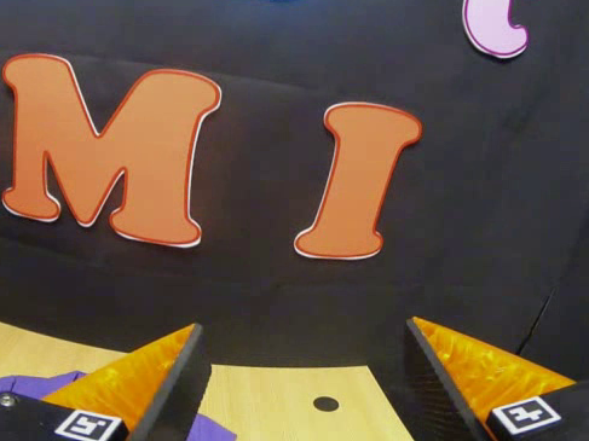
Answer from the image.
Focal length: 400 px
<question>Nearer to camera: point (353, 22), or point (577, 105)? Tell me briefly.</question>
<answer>Point (353, 22), by the look of it.</answer>
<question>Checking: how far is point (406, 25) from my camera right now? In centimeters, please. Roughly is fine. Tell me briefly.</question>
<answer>51 centimeters from the camera.</answer>
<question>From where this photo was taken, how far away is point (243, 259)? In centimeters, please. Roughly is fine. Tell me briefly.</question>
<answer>Roughly 64 centimeters from the viewpoint.</answer>
